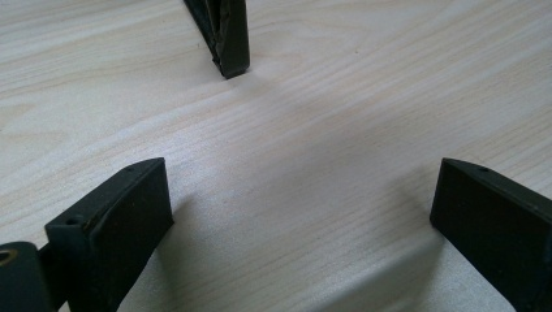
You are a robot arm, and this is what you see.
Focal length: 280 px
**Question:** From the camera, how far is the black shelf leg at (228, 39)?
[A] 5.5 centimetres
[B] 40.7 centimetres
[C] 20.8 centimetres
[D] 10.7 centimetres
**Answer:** [D] 10.7 centimetres

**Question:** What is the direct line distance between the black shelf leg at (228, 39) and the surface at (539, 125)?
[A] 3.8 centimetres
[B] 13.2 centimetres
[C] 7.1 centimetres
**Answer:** [B] 13.2 centimetres

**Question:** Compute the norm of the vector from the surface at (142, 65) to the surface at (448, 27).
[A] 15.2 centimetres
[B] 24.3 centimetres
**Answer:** [A] 15.2 centimetres

